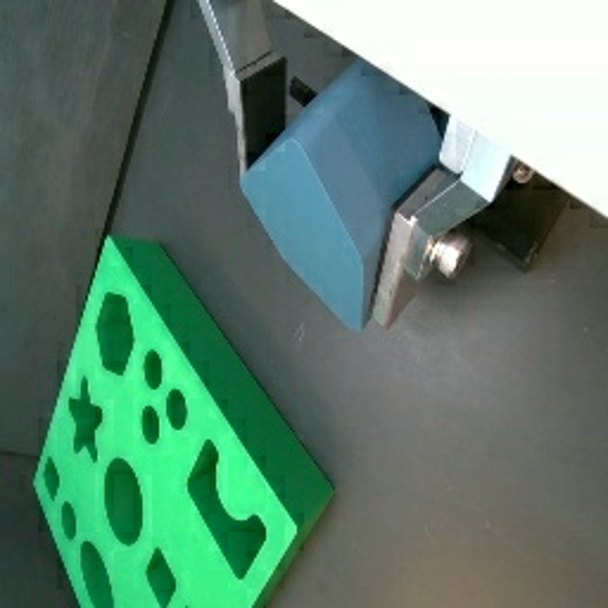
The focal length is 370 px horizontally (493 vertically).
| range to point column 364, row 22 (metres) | 0.079 |
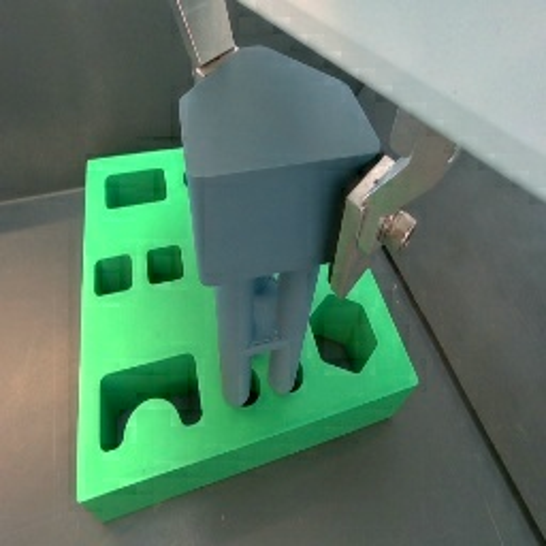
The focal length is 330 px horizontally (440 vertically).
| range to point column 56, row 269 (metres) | 0.311 |
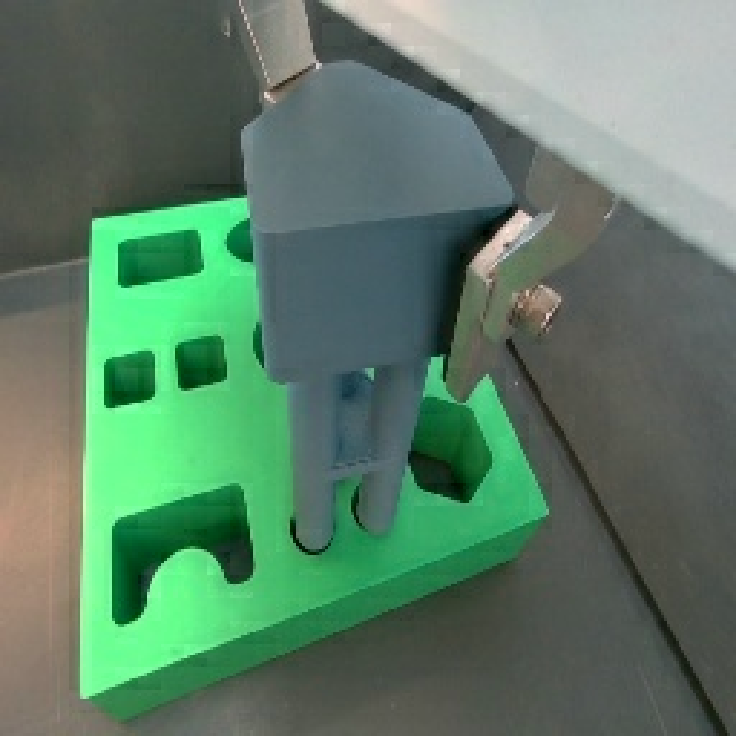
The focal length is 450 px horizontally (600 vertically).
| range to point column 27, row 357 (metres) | 0.306 |
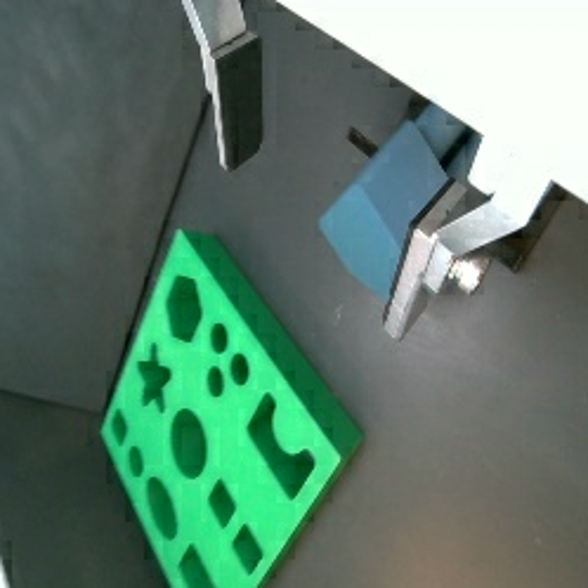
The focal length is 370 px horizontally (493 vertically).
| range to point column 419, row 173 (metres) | 0.183 |
